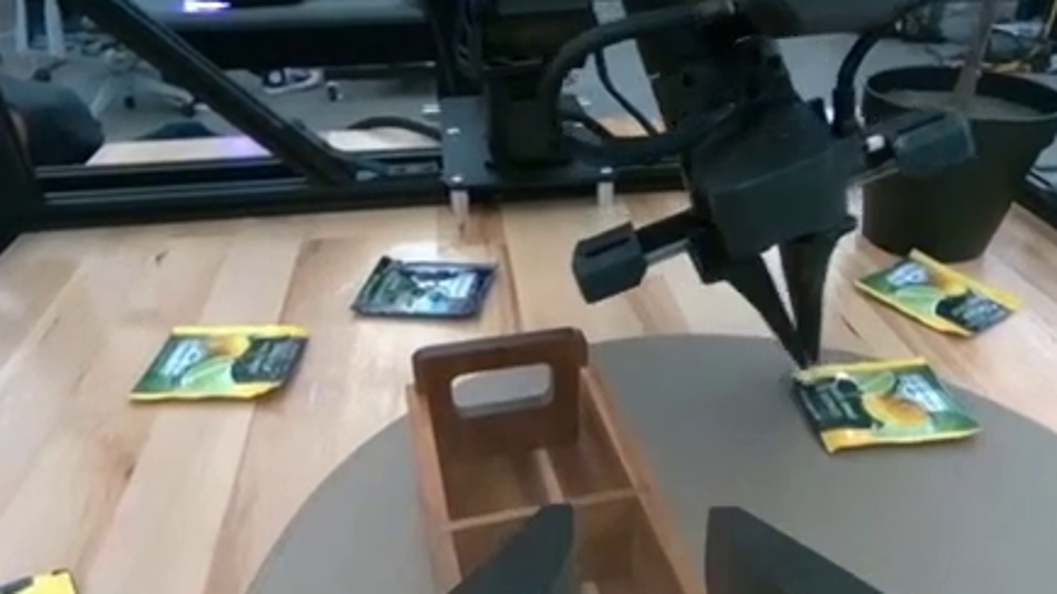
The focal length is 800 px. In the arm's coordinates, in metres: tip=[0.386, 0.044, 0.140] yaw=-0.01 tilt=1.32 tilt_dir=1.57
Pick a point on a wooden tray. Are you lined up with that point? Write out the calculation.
Wooden tray: pixel (537, 451)
Going straight down, the gripper lands: below the picture
Gap right in the picture ≈ -0.030 m
Gap up in the picture ≈ 0.196 m
Picture right, in the arm's axes = (cos(yaw), sin(yaw)) = (cos(-0.01), sin(-0.01)) = (1.000, -0.010)
Picture up, in the arm's axes = (-sin(yaw), cos(yaw)) = (0.010, 1.000)
Move = gap right · picture right + gap up · picture up = -0.030 · (1.000, -0.010) + 0.196 · (0.010, 1.000) = (-0.028, 0.196) m
New position = tip + move = (0.386, 0.044) + (-0.028, 0.196) = (0.358, 0.240) m
Length of the move = √((-0.028)² + 0.196²) = 0.198 m
Lined up (within 0.02 m)? 0.198 ≥ 0.02, so no
